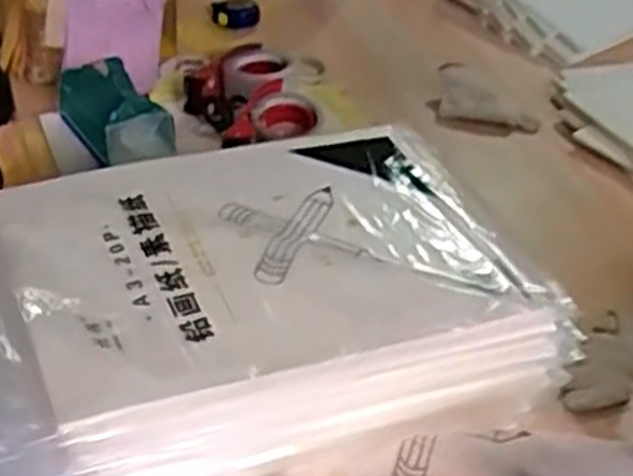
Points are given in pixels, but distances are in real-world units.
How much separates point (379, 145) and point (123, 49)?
0.484 metres

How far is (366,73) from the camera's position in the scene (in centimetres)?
134.8

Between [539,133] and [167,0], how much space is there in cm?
52.9

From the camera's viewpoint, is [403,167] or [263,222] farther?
[403,167]

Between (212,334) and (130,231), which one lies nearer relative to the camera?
(212,334)

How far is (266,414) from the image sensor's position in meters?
0.672

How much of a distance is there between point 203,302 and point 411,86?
0.708m

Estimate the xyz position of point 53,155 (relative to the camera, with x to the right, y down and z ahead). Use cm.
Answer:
(-33.2, -10.4, 111.6)

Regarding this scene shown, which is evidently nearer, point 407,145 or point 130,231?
point 130,231

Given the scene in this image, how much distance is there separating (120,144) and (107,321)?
0.422 m

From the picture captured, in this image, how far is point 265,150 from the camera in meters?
0.888

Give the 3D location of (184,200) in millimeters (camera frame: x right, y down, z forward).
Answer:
(-118, -33, 794)

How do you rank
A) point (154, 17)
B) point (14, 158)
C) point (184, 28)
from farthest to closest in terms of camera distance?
point (184, 28) > point (154, 17) > point (14, 158)

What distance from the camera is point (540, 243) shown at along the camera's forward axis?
1.174 metres

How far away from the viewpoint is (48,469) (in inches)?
23.50

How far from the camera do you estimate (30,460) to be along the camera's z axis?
58.4 cm

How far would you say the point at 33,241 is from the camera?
73.7cm

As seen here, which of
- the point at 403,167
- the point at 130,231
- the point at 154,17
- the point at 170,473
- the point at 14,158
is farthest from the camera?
the point at 154,17

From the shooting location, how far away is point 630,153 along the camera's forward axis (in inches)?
48.14

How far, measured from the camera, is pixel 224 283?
0.725 metres

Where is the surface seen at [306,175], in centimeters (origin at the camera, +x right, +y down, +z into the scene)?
(-1.0, -5.8, 85.0)

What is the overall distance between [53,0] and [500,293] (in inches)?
27.41

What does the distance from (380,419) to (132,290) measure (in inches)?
8.98
